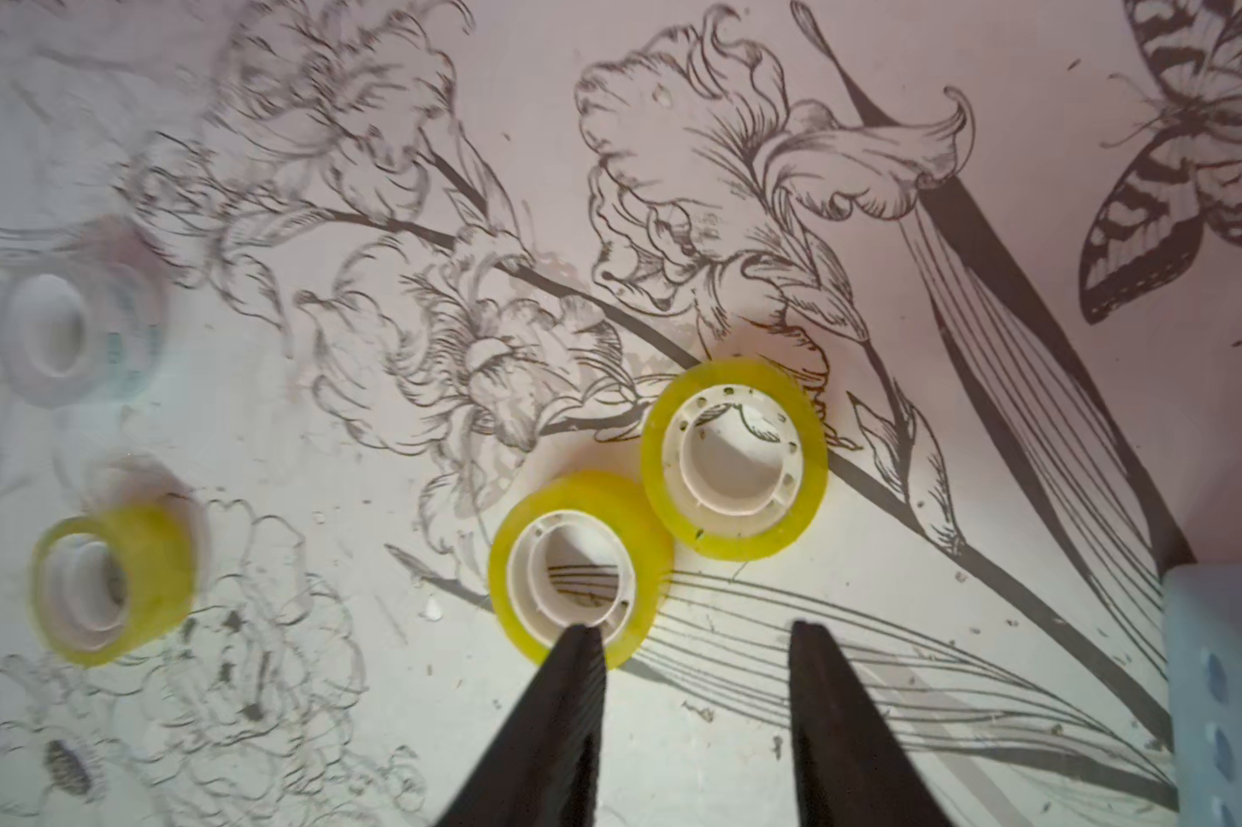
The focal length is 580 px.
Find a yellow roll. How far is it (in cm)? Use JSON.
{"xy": [113, 565], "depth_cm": 20.2}
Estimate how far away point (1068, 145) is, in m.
0.147
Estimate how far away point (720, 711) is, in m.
0.164
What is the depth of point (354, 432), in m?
0.188
